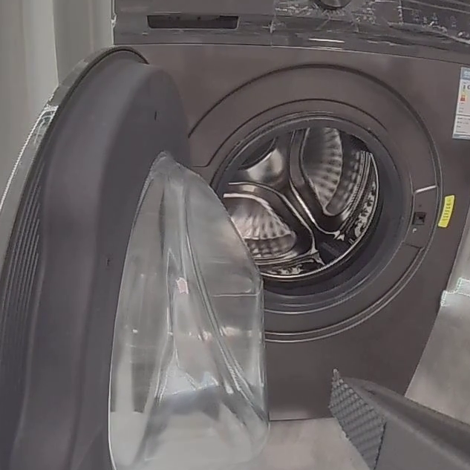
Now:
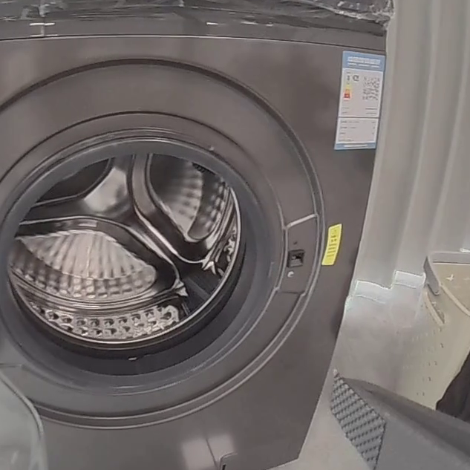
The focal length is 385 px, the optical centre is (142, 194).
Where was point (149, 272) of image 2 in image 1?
[291, 237]
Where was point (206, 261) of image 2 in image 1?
[338, 233]
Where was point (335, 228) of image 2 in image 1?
[449, 198]
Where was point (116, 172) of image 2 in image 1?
[276, 151]
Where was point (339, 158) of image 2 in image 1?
[455, 145]
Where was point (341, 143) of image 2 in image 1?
[457, 134]
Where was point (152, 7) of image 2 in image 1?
[336, 31]
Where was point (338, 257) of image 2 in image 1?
[450, 222]
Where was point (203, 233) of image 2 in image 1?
[338, 209]
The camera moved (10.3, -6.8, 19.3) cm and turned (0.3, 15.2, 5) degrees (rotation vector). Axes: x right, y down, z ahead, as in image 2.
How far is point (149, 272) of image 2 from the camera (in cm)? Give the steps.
Same point in image 1: (291, 237)
Lens distortion: too large to triangulate
Depth ≈ 74.6 cm
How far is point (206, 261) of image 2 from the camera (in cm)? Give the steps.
Same point in image 1: (338, 233)
Lens distortion: too large to triangulate
Depth ≈ 74.8 cm
